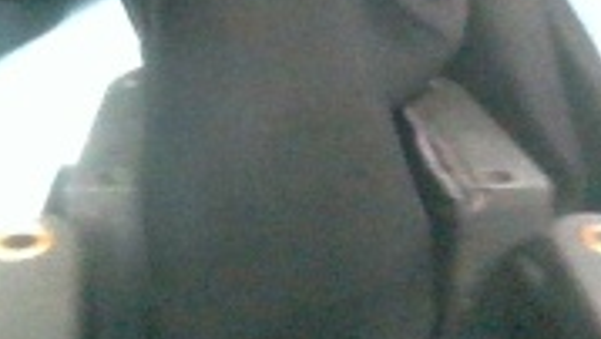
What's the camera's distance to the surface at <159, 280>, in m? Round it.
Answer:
0.08
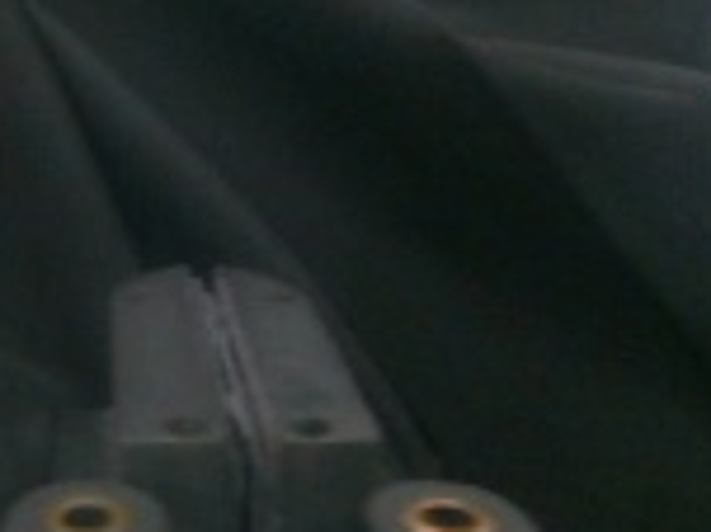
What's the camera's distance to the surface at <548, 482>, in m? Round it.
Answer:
0.15
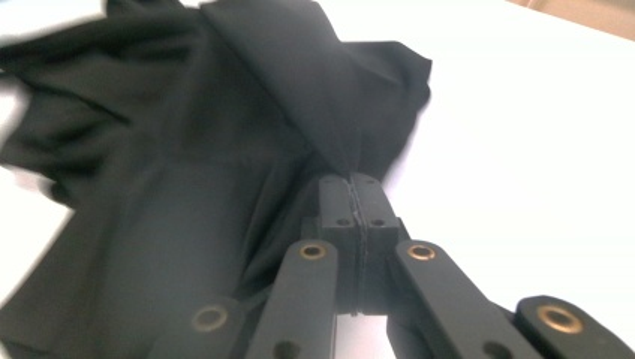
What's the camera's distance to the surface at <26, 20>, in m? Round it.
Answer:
0.25
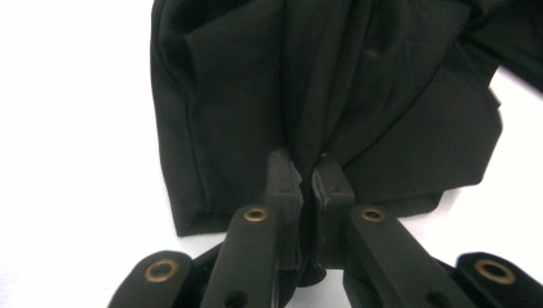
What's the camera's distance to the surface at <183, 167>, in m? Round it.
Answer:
0.10
